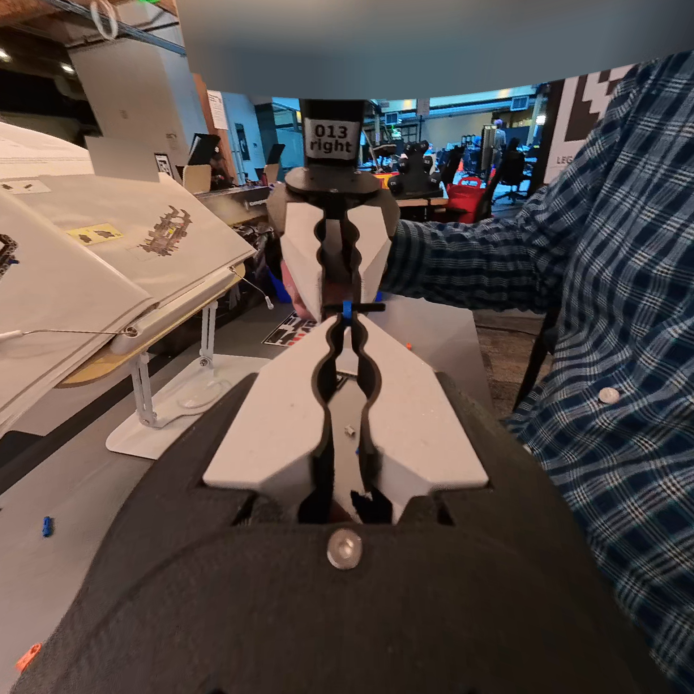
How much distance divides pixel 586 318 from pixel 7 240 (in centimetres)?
49.8

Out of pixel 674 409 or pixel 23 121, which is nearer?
pixel 674 409

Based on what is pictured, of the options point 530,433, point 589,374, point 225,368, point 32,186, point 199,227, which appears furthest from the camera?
point 225,368

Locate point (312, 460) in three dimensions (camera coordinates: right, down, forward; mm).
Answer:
(-8, 27, 69)

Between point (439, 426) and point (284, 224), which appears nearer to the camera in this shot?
point (439, 426)

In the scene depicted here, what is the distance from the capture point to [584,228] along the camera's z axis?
267 millimetres

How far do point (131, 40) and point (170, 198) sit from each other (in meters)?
7.092

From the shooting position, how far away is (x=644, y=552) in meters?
0.149

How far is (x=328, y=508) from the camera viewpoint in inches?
11.80

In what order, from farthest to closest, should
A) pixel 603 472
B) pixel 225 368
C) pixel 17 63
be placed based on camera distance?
1. pixel 17 63
2. pixel 225 368
3. pixel 603 472

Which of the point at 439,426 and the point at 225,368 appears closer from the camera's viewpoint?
the point at 439,426

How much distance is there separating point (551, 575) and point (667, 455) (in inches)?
6.95

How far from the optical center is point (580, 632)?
41mm

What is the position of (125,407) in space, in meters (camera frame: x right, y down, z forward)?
(-0.349, 0.096, 0.459)

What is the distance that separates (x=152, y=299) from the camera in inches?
12.00

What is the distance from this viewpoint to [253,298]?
29.08 inches

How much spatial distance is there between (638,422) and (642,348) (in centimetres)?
4.8

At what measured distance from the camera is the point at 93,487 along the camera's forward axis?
0.344 metres

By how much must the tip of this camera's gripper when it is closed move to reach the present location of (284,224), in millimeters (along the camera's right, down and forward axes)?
(-40, -62, 32)

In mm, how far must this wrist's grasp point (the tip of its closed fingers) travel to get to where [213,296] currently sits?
325

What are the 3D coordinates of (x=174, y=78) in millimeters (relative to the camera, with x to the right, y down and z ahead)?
(-2955, -4596, 4986)

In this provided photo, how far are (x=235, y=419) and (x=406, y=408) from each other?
0.047 m

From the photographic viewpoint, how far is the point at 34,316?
24.3 centimetres

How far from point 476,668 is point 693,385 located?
0.196 metres

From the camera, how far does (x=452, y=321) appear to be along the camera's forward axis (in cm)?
60.6

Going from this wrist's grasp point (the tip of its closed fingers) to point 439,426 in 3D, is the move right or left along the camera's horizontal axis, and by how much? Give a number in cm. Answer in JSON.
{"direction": "right", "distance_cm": 2.4}

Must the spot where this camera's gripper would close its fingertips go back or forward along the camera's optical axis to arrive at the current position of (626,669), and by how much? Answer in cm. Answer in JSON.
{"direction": "back", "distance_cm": 11.2}
